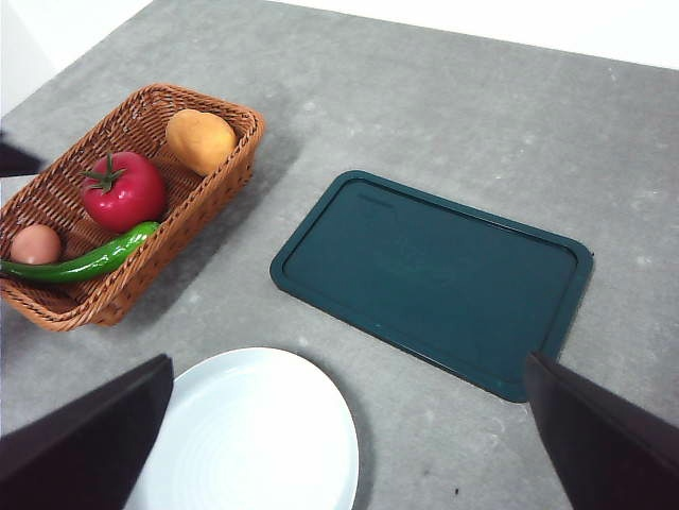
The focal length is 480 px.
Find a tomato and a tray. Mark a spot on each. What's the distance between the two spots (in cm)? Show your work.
Tomato: at (123, 190), depth ≈ 48.1 cm
Tray: at (430, 276), depth ≈ 44.3 cm
Offset across the image ≈ 31.2 cm
Depth offset = 48.1 - 44.3 = 3.8 cm
Straight-line distance = sqrt(offset across the image^2 + depth offset^2) = sqrt(31.2^2 + 3.8^2) = 31.4 cm
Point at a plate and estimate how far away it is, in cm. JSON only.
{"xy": [256, 436], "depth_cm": 38.1}
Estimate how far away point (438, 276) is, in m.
0.442
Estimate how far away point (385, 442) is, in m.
0.369
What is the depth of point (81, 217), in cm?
55.0
